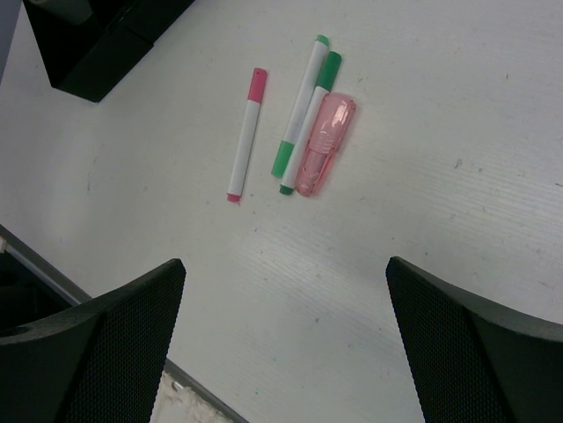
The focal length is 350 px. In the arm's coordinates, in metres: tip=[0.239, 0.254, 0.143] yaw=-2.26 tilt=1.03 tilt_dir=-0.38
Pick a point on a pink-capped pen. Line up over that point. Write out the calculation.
Pink-capped pen: at (244, 137)
Where the gripper would land: (364, 252)
Error right in the image ≈ -0.104 m
Error up in the image ≈ 0.101 m
Image right, in the arm's axes = (cos(yaw), sin(yaw)) = (cos(-2.26), sin(-2.26)) = (-0.636, -0.772)
Image up, in the arm's axes = (-sin(yaw), cos(yaw)) = (0.772, -0.636)
Move = error right × image right + error up × image up = -0.104 × (-0.636, -0.772) + 0.101 × (0.772, -0.636) = (0.144, 0.016) m
New position = tip + move = (0.239, 0.254) + (0.144, 0.016) = (0.383, 0.270) m
Distance to move = √(0.144² + 0.016²) = 0.145 m
Lined up already (within 0.02 m)? 0.145 ≥ 0.02, so no
